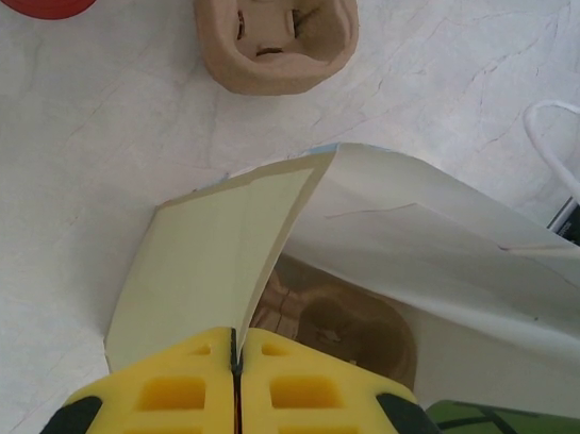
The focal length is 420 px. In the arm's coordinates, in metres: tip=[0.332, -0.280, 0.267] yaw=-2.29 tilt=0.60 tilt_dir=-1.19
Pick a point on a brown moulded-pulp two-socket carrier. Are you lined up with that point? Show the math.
Brown moulded-pulp two-socket carrier: pixel (276, 7)
Where the gripper would land, going straight down: (142, 259)
Gap right in the image ≈ 0.094 m
Gap up in the image ≈ 0.190 m
Image right, in the arm's axes = (cos(yaw), sin(yaw)) = (cos(-2.29), sin(-2.29)) = (-0.659, -0.752)
Image up, in the arm's axes = (-sin(yaw), cos(yaw)) = (0.752, -0.659)
Move = gap right × image right + gap up × image up = 0.094 × (-0.659, -0.752) + 0.190 × (0.752, -0.659) = (0.081, -0.196) m
New position = tip + move = (0.332, -0.280) + (0.081, -0.196) = (0.413, -0.476) m
Length of the move = √(0.081² + (-0.196)²) = 0.212 m
Lined up (within 0.02 m)? 0.212 ≥ 0.02, so no
